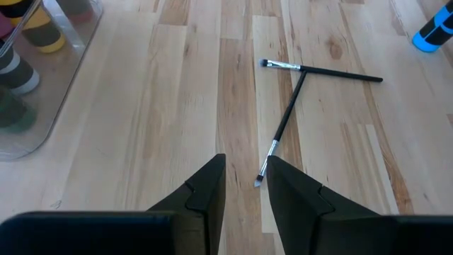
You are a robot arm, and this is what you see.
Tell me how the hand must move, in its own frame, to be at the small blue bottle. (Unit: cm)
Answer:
25.4 cm to the right, 7.1 cm up and 22.0 cm forward
